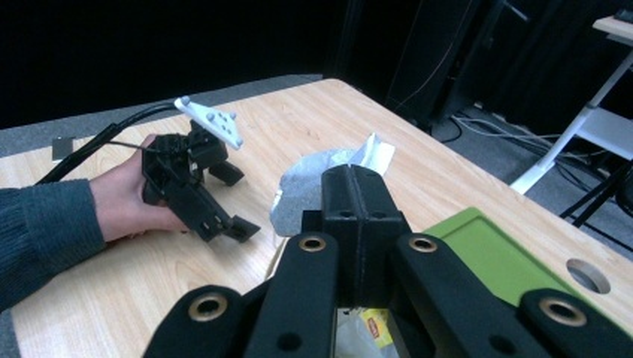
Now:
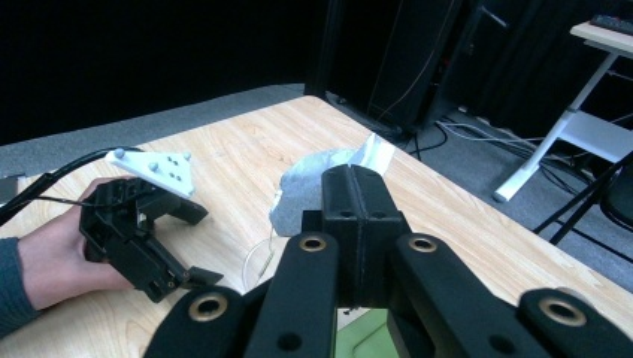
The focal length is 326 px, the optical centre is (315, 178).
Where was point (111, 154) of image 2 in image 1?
[178, 101]
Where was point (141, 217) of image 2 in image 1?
[193, 166]
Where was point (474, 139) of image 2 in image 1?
[488, 134]
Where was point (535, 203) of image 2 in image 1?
[548, 199]
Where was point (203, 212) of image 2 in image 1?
[240, 174]
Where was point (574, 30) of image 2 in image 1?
[597, 24]
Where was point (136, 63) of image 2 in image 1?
[161, 48]
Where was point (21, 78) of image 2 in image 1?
[54, 59]
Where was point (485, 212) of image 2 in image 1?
[502, 190]
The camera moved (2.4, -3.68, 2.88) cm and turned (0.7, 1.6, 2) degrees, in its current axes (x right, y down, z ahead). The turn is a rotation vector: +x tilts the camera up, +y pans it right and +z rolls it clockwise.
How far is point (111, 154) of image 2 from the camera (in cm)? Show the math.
In image 1: (178, 101)
Lens distortion: small
With the camera's turn undone = (178, 101) rotated by (-0.7, -1.6, -2) degrees = (165, 109)
Shift in x = 165 - 111 = 54 px
Pixels from centre = 165 - 315 = -150 px
Depth = (focal length * move right - pixels from centre * move ahead) / shift = (326 * 2.4 - (-150) * 2.88) / 54 = (782.4 - (-432)) / 54 = 1214.4 / 54 = 22.5 cm
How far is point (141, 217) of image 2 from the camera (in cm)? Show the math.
In image 1: (193, 166)
Lens distortion: small
With the camera's turn undone = (193, 166) rotated by (-0.7, -1.6, -2) degrees = (182, 174)
Shift in y = 174 - 217 = -43 px
Pixels from centre = 174 - 178 = -4 px
Depth = (focal length * move down - pixels from centre * move ahead) / shift = (326 * (-3.68) - (-4) * 2.88) / (-43) = (-1199.68 - (-11.52)) / (-43) = -1188.16 / (-43) = 27.6 cm
